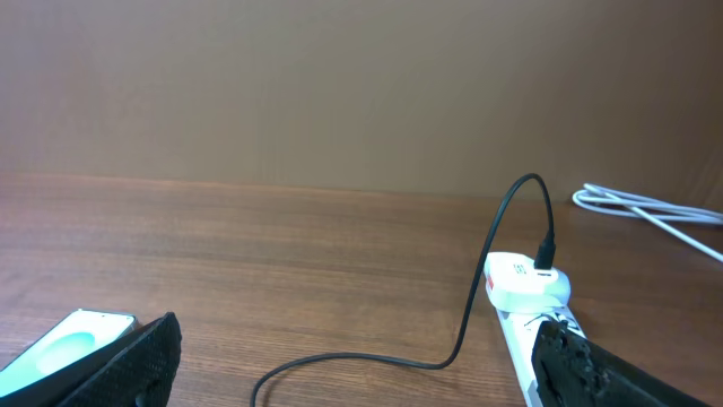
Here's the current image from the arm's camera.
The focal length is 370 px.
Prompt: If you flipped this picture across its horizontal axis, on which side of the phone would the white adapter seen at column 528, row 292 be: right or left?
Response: right

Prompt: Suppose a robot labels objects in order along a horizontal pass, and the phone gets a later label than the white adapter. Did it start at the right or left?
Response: right

